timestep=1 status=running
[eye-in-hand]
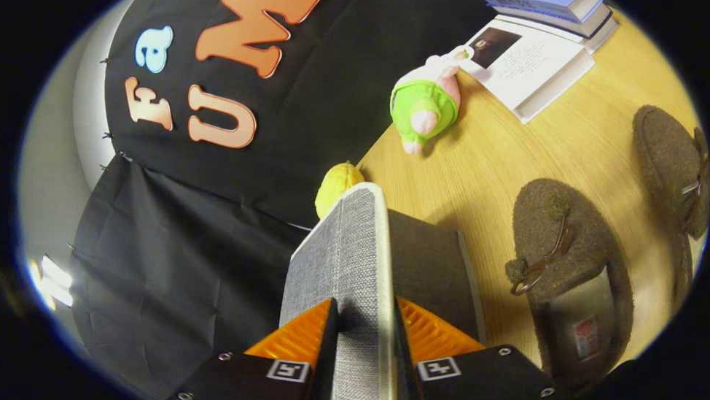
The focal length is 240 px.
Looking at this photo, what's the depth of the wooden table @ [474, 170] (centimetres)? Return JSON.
{"estimate_cm": 30.7}

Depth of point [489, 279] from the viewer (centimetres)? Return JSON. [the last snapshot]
{"estimate_cm": 21.9}

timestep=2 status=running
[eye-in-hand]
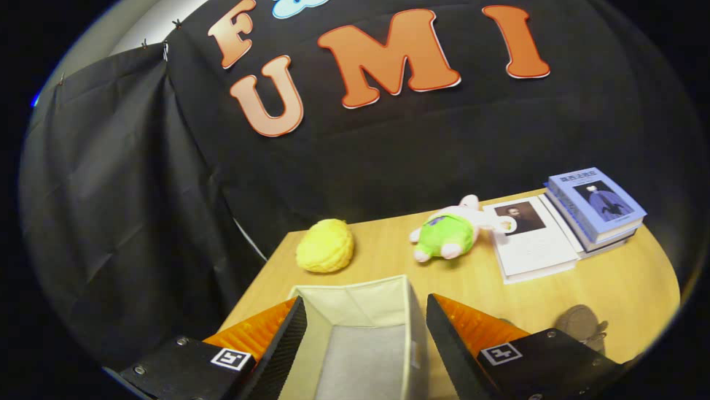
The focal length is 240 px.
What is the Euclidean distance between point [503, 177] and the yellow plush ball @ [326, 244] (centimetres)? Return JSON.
{"estimate_cm": 60.6}

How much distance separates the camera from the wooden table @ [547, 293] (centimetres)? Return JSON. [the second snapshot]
{"estimate_cm": 30.4}

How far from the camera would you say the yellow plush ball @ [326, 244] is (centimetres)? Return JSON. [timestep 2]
{"estimate_cm": 59.2}

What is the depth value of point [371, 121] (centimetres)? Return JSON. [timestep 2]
{"estimate_cm": 71.1}

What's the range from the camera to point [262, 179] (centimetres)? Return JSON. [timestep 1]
{"estimate_cm": 102.8}

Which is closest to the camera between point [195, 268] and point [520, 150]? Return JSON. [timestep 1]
{"estimate": "point [520, 150]"}

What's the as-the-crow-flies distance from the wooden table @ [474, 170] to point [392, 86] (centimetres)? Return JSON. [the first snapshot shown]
{"estimate_cm": 45.9}

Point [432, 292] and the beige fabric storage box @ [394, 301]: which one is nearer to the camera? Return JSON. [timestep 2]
{"estimate": "beige fabric storage box @ [394, 301]"}

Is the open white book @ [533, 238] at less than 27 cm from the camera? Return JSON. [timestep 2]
{"estimate": false}

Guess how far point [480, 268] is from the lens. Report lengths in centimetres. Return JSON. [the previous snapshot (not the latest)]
{"estimate_cm": 23.9}

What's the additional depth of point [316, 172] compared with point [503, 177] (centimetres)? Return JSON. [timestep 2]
{"estimate_cm": 19.6}

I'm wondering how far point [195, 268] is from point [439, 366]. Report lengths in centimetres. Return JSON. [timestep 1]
{"estimate_cm": 116.4}

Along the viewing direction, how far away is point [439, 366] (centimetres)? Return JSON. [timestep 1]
{"estimate_cm": 6.1}

